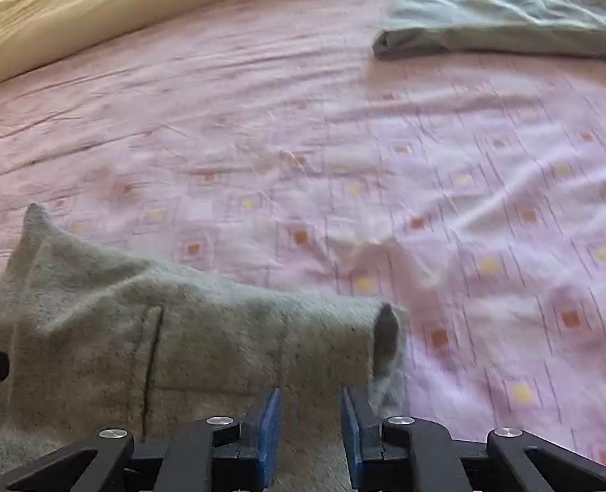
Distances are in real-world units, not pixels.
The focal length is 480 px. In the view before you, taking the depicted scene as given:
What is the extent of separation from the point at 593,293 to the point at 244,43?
0.517m

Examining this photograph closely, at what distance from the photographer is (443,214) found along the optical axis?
0.332 m

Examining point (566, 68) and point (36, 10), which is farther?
point (36, 10)

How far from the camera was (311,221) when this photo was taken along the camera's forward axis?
35.5cm

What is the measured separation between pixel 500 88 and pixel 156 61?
0.459 m

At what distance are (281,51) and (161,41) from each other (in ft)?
0.797

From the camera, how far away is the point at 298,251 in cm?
34.0

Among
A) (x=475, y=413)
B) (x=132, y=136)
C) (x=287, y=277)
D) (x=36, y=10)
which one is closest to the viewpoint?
(x=475, y=413)

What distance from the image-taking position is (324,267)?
325 millimetres

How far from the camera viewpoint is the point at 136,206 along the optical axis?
0.418 meters

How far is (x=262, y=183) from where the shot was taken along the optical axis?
400mm

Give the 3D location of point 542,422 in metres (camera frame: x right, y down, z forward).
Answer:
(0.126, 0.091, 0.223)

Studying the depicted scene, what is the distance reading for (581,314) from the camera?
0.844ft

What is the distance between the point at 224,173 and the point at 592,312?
31.1cm

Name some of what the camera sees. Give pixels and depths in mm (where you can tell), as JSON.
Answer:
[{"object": "folded grey-green garment", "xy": [514, 17], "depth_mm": 468}, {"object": "pants", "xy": [186, 348]}]

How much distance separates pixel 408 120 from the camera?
1.374 feet

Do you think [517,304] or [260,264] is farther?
[260,264]

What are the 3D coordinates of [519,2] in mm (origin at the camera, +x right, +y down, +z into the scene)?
(254, -295, 490)
